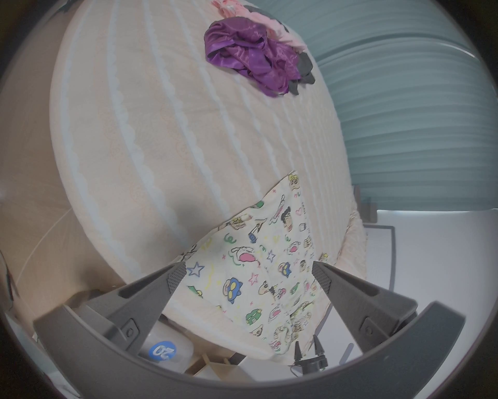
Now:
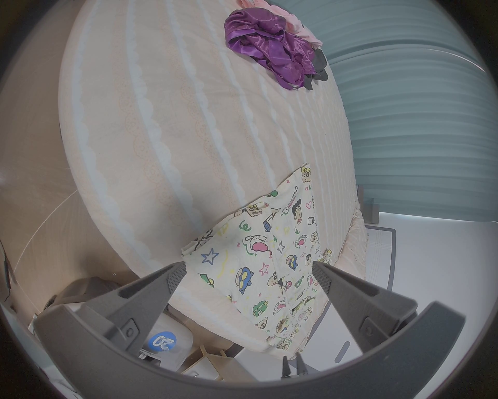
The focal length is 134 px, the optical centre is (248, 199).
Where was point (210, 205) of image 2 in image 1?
[194, 221]
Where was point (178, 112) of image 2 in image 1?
[158, 135]
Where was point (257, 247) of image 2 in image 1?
[244, 257]
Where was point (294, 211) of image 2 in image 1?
[284, 219]
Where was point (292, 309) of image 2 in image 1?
[290, 315]
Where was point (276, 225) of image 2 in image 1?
[264, 235]
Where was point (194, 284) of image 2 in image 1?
[183, 295]
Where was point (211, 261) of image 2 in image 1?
[197, 274]
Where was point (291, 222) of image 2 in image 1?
[280, 230]
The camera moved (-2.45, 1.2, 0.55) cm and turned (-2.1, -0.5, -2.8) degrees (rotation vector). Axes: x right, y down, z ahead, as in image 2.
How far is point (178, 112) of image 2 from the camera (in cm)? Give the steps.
Match in image 1: (158, 135)
Lens distortion: too large to triangulate
Depth ≈ 13.6 cm
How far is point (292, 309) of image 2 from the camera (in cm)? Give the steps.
Match in image 1: (290, 315)
Lens distortion: too large to triangulate
Depth ≈ 36.2 cm
